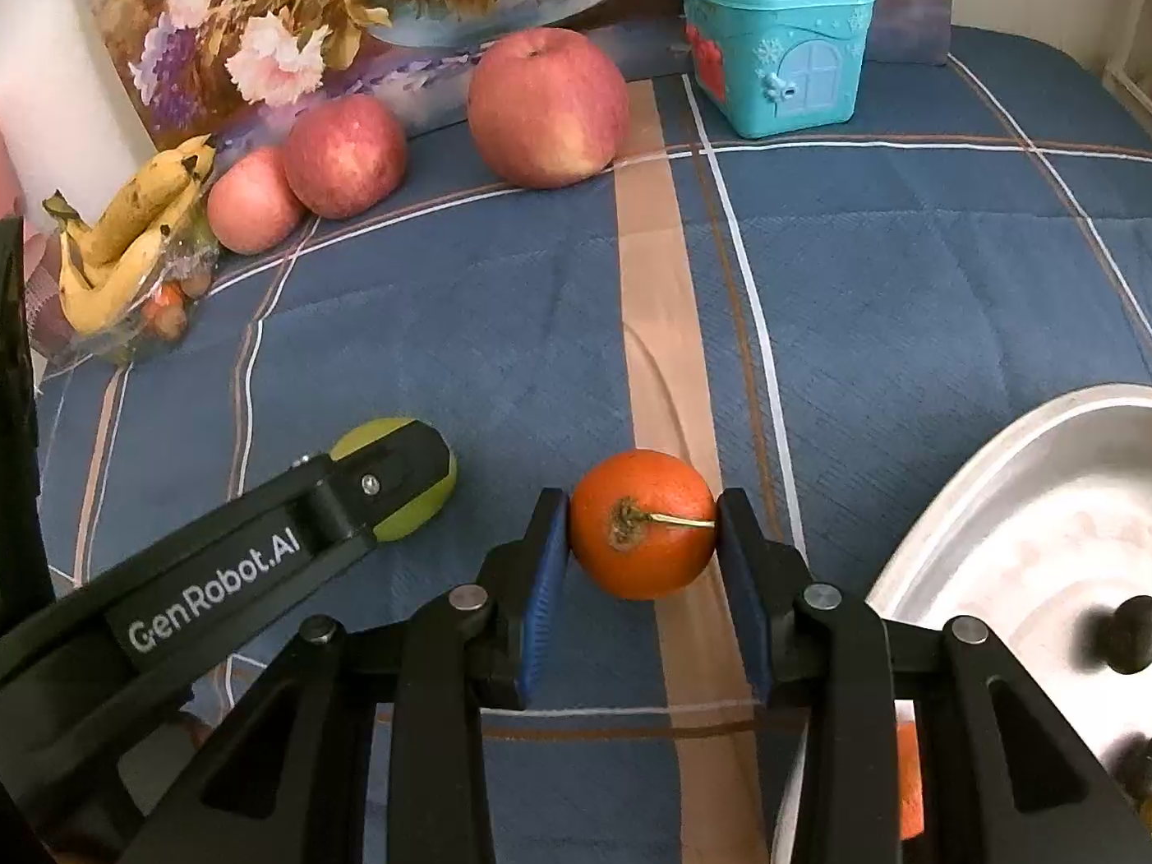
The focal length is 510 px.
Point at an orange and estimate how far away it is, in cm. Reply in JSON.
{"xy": [633, 556], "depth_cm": 10.5}
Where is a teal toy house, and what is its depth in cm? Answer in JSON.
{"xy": [774, 43], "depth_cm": 17.7}
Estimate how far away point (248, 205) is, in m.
0.224
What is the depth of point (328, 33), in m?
0.212
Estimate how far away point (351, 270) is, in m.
0.224
